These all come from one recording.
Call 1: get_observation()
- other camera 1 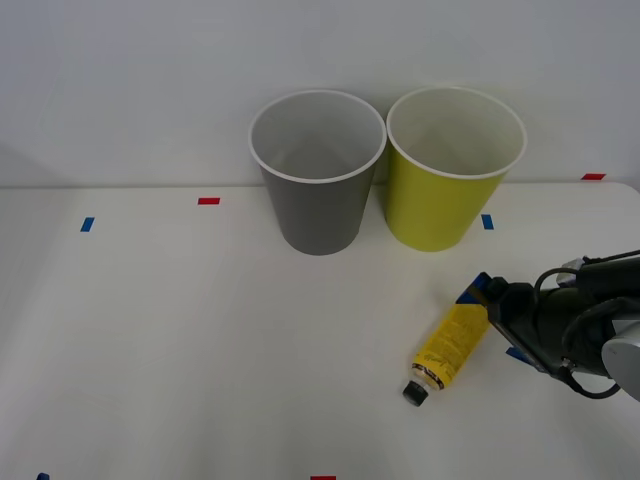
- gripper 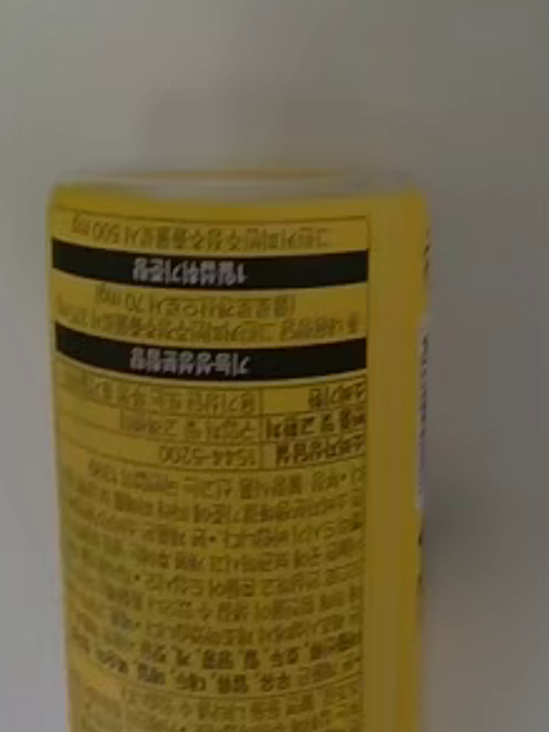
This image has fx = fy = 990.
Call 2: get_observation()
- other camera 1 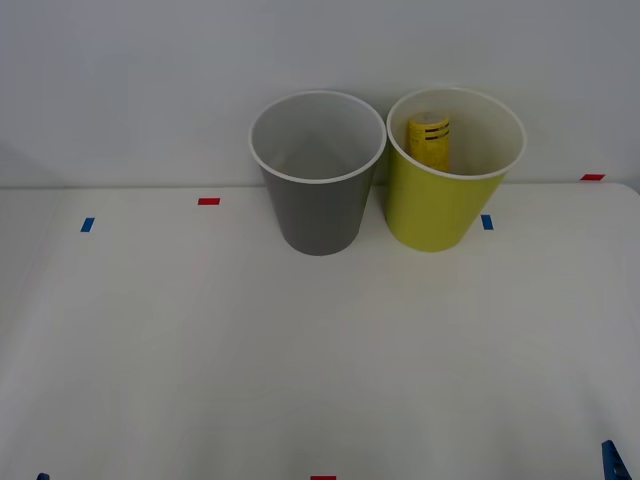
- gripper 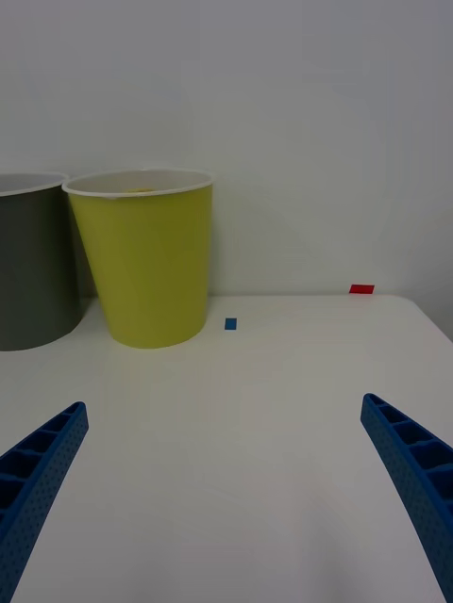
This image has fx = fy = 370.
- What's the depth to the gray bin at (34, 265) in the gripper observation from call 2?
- 50.1 cm or so.
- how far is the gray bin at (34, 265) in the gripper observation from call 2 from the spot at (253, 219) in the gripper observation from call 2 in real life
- About 35.3 cm apart.
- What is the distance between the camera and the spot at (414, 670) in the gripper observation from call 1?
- It's 17.9 cm away.
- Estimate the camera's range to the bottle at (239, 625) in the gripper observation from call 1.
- I'd say 15.1 cm.
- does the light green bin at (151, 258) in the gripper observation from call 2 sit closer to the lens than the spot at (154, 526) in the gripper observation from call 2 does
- no
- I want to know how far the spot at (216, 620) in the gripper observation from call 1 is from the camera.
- Around 15.1 cm.
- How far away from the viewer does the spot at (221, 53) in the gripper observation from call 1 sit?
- Estimated at 19.7 cm.
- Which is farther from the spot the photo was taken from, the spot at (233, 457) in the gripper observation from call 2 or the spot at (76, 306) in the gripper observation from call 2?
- My answer is the spot at (76, 306) in the gripper observation from call 2.
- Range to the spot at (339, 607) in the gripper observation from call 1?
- Estimated at 15.5 cm.
